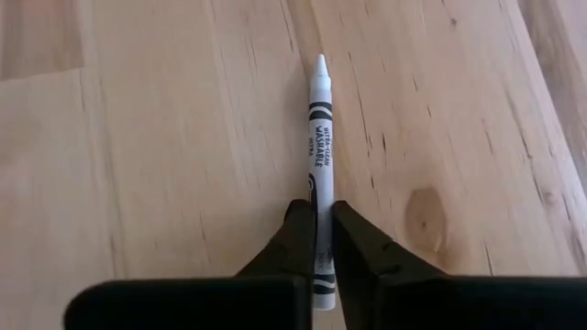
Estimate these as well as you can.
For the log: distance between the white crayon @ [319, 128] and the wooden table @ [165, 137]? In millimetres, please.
Roughly 52 millimetres

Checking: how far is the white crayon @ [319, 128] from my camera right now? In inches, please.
Roughly 3.9 inches

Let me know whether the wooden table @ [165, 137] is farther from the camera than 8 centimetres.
Yep

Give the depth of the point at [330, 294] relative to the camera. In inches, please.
Roughly 3.7 inches

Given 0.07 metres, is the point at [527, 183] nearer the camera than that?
Nope

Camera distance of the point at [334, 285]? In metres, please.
Roughly 0.094 metres

